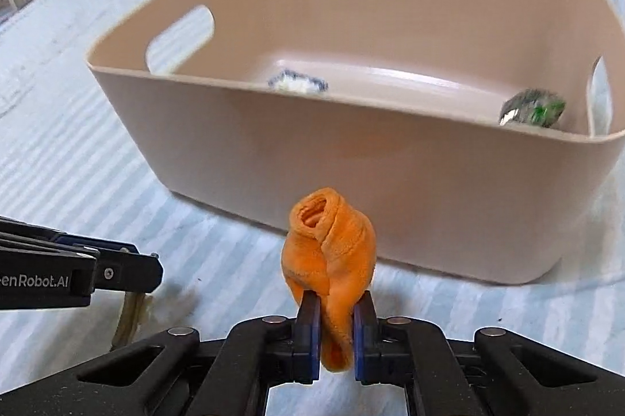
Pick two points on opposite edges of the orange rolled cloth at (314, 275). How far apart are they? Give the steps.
True span ≈ 2.7 cm
Endpoints: (282, 269), (368, 287)
Span in the image = sqrt((368 - 282)^2 + (287 - 269)^2) = 88 px
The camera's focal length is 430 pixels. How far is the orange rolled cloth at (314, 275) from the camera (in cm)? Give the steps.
Distance = focal length * true span / span in the image = 430 * 2.7 / 88 = 13.2 cm
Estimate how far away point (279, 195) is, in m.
0.219
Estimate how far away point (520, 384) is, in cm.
6.7
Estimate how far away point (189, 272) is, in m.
0.247
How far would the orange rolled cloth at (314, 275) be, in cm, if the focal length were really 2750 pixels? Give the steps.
Distance = focal length * true span / span in the image = 2750 * 2.7 / 88 = 84.4 cm
